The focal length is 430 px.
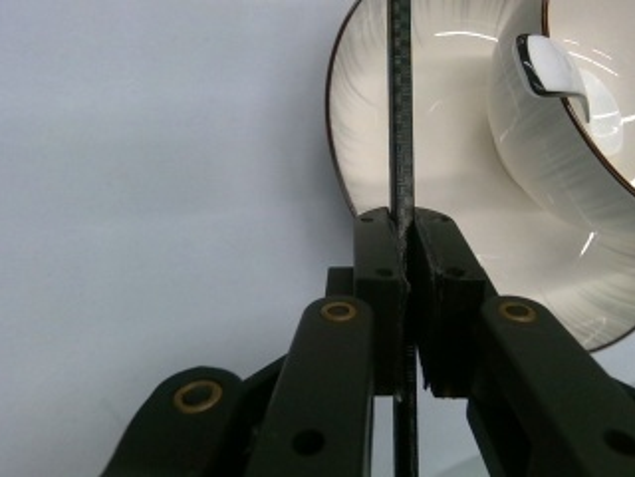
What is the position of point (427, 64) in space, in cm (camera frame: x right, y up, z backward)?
(5.2, 8.2, -19.9)

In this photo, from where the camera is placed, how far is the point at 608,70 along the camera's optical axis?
189mm

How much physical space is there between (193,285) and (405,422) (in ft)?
0.331

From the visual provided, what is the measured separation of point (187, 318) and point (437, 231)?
0.342 feet

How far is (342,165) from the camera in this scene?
0.532 feet

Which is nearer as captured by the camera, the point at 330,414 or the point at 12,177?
the point at 330,414

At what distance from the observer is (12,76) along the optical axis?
0.544 ft

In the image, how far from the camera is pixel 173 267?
163 millimetres

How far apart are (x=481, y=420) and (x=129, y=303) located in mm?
127

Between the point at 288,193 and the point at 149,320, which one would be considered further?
the point at 288,193

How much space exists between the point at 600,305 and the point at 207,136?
0.603ft

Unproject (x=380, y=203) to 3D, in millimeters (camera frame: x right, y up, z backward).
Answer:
(26, 14, -178)

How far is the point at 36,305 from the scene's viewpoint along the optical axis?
152mm

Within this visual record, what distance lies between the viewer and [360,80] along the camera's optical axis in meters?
0.182

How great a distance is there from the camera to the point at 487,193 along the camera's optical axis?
0.638 ft

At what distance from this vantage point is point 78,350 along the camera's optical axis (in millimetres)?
151

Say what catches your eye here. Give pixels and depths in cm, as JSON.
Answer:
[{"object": "plate", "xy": [453, 187], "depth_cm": 19.2}, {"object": "chopstick", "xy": [399, 110], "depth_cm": 9.5}]

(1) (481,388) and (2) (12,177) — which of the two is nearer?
(1) (481,388)
